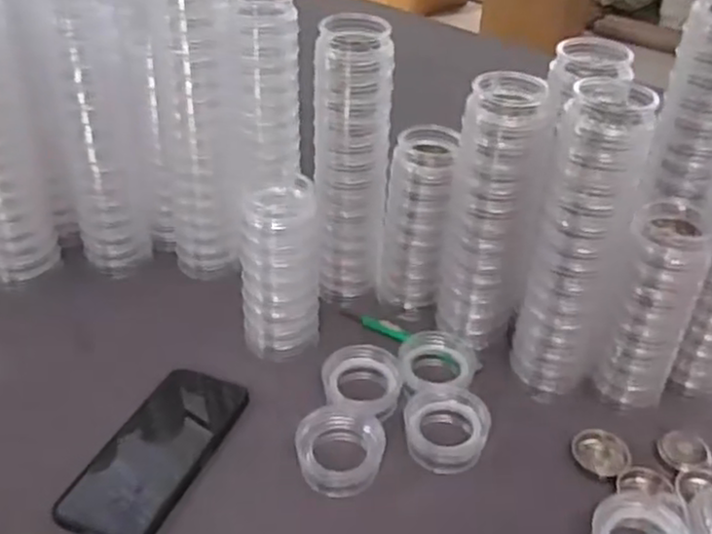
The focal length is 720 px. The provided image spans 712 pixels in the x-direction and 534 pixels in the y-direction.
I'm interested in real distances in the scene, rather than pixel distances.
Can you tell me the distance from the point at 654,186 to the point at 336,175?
11.18 inches

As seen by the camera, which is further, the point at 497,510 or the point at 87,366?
the point at 87,366

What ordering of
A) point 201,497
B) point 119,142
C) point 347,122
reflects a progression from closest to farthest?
point 201,497 < point 347,122 < point 119,142

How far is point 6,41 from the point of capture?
25.14 inches

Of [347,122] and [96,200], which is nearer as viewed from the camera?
[347,122]

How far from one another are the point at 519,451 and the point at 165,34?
468 millimetres

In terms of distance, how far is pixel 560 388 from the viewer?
64.3 centimetres

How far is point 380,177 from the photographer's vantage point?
0.684 metres

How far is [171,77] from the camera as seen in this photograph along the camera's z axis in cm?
65.8

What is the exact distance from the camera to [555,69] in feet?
1.922

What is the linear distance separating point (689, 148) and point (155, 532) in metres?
0.516

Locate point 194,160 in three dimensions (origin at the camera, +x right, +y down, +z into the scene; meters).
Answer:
(-0.155, -0.103, 0.698)

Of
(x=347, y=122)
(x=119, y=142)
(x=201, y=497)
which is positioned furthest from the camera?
(x=119, y=142)

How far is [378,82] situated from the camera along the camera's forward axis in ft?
2.057

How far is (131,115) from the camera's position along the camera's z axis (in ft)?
2.322

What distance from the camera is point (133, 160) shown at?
73.4cm

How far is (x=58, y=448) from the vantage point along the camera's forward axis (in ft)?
1.932

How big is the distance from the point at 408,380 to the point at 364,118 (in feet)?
0.771

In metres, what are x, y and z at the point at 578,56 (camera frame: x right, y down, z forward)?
(0.181, -0.172, 0.583)

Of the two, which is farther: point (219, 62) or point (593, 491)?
point (219, 62)

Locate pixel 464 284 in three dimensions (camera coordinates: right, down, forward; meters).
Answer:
(0.099, 0.015, 0.657)

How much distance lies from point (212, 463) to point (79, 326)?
0.238m

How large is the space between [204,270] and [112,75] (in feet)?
0.726
